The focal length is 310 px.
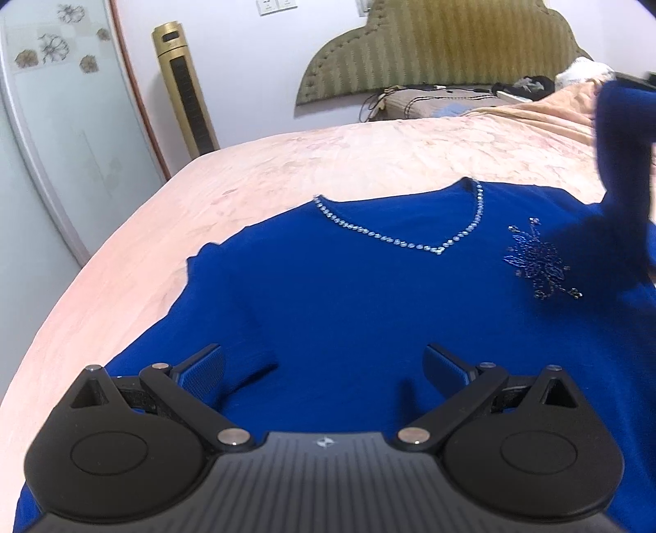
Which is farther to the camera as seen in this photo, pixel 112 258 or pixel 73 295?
pixel 112 258

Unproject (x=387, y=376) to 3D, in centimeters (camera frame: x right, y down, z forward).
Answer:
(3.6, 6.0, 16.4)

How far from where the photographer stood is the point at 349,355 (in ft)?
0.593

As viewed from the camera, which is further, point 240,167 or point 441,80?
point 441,80

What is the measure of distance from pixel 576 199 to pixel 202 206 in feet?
1.637

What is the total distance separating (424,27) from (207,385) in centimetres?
153.6

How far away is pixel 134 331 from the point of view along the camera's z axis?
0.234 metres

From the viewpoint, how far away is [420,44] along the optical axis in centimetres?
106.0

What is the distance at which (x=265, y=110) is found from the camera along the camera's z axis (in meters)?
1.263

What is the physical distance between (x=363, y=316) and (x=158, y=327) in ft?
0.513

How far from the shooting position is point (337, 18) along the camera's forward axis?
1016mm

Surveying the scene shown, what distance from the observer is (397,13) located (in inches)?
38.08

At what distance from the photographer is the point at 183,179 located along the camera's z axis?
0.560 meters

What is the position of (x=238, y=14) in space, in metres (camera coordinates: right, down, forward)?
(-0.381, -1.141, 0.960)

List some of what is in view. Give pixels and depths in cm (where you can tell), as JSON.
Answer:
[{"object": "green padded headboard", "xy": [443, 49], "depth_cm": 107.0}, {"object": "gold tower fan", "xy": [184, 85], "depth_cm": 94.6}, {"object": "pink bed", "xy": [328, 156], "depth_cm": 47.7}, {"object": "frosted glass wardrobe door", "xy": [53, 135]}, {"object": "royal-blue V-neck sweater", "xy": [349, 287], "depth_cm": 22.5}]

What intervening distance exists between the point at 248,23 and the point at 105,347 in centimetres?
140.8

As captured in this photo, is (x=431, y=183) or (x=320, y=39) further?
(x=320, y=39)

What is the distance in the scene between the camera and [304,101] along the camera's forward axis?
48.21 inches
